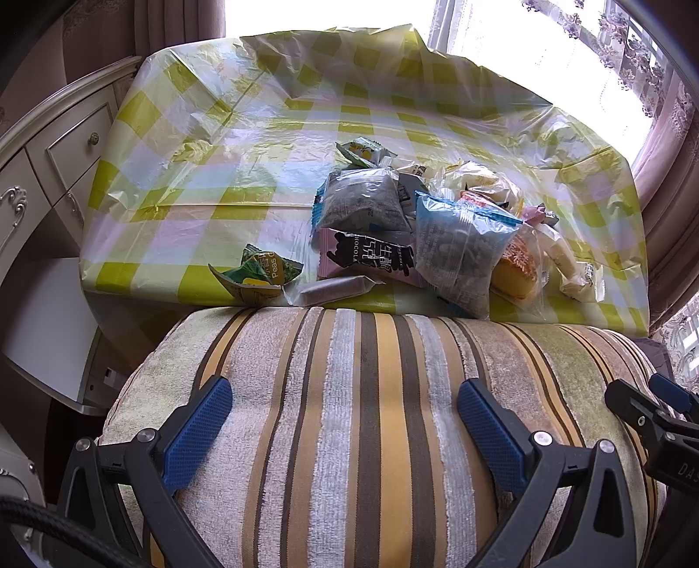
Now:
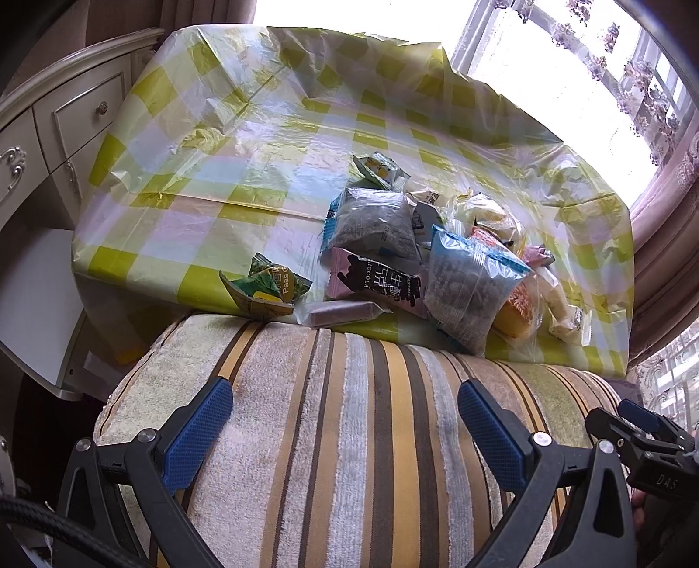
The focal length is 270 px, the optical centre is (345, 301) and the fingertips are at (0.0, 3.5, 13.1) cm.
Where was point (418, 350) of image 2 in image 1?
[413, 318]
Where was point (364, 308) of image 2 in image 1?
[355, 282]
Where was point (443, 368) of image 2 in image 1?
[438, 332]
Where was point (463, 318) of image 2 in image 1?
[458, 279]
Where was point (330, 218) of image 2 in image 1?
[317, 203]
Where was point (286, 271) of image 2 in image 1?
[273, 256]
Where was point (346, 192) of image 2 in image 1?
[330, 177]
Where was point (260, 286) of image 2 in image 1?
[248, 272]
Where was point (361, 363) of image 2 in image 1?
[348, 332]
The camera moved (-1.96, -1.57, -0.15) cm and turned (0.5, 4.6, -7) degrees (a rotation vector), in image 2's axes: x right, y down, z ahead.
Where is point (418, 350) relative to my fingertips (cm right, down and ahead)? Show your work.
Match in image 1: (413, 318)
Lens distortion: small
Without the rotation = (413, 318) rotated by (-0.5, -4.6, 7) degrees = (388, 327)
Disparity in x = 388 - 418 = -30 px
Pixels from centre = 388 - 345 = 43 px
Depth = (focal length * move right - pixels from centre * move ahead) / disparity = (270 * (-1.96) - 43 * (-0.15)) / (-30) = (-529.2 - (-6.45)) / (-30) = -522.75 / (-30) = 17.4 cm
Right of the camera ≈ 4.9 cm
Down from the camera ≈ 3.3 cm
From the fingertips = (right, down, depth) - fingertips = (4.9, 3.3, 17.4) - (0.0, 3.5, 13.1) = (4.9, -0.2, 4.3) cm
Between the fingers? no
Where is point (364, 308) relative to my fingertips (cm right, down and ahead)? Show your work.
Match in image 1: (355, 282)
Lens distortion: small
Without the rotation = (355, 282) rotated by (-0.5, -4.6, 7) degrees = (335, 284)
Disparity in x = 335 - 364 = -29 px
Pixels from centre = 335 - 345 = -10 px
Depth = (focal length * move right - pixels from centre * move ahead) / disparity = (270 * (-1.96) - (-10) * (-0.15)) / (-29) = (-529.2 - 1.5) / (-29) = -530.7 / (-29) = 18.3 cm
Right of the camera = (x - centre x) * depth / focal length = (364 - 345) * 18.3 / 270 = 1.3 cm
Down from the camera = (y - centre y) * depth / focal length = (308 - 301) * 18.3 / 270 = 0.5 cm
From the fingertips = (right, down, depth) - fingertips = (1.3, 0.5, 18.3) - (0.0, 3.5, 13.1) = (1.3, -3.0, 5.2) cm
Between the fingers? no
